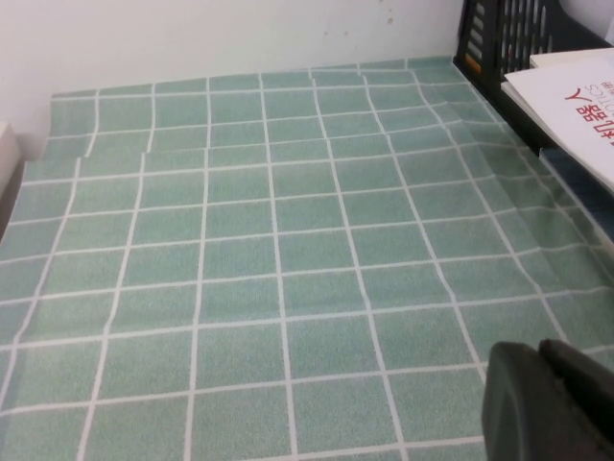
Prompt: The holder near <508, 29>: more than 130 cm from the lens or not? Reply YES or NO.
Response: NO

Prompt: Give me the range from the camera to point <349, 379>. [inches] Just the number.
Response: 12.2

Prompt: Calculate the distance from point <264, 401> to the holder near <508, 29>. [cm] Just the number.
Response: 38.4

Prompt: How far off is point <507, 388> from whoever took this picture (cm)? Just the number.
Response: 10.0

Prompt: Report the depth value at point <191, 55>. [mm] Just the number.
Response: 584

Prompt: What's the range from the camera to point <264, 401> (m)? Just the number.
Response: 0.301

